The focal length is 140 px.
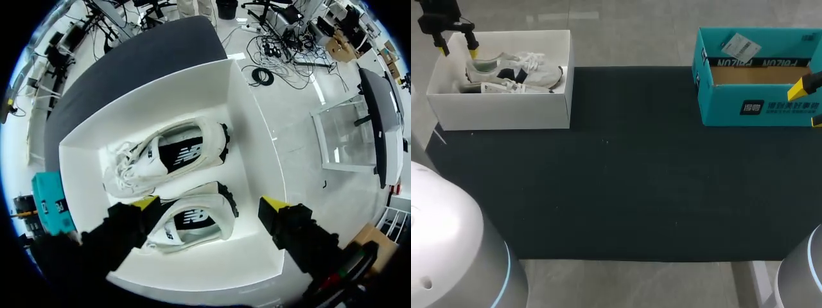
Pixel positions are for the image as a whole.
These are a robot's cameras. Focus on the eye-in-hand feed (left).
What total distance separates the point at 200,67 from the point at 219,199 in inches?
7.15

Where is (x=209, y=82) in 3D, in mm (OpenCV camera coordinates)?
(1, -96, 172)

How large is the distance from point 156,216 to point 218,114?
0.226 metres

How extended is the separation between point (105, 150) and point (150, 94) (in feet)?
0.837

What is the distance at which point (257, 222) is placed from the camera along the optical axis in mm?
249

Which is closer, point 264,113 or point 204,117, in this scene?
point 204,117

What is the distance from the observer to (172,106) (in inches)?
8.63

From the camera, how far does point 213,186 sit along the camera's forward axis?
0.243m

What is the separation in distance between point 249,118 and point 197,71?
87mm

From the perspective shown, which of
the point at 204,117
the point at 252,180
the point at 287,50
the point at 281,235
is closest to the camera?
the point at 281,235

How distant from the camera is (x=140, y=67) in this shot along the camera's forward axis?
0.296 metres

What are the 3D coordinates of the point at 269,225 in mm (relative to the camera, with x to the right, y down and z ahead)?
(45, 55, 83)

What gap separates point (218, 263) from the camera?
162mm

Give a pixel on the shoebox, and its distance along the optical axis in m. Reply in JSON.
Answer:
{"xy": [252, 147], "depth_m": 0.190}

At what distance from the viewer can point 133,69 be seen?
29.8 centimetres

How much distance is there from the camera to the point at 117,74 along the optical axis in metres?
0.304

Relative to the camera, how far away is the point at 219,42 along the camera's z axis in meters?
0.280
